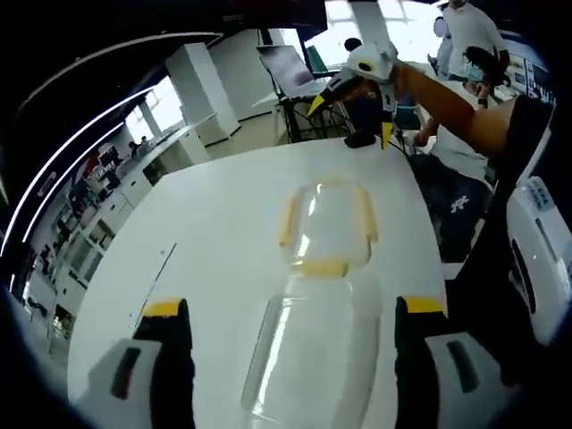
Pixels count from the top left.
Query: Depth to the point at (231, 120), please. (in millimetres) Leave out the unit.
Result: 3721
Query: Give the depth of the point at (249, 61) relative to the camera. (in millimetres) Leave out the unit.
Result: 3201
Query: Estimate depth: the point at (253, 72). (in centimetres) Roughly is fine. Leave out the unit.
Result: 341
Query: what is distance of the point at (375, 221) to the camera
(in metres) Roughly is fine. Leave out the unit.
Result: 0.30
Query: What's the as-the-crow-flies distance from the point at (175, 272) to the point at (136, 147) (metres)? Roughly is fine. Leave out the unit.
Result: 4.65
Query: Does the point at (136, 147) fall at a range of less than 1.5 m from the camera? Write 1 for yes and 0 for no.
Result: 0
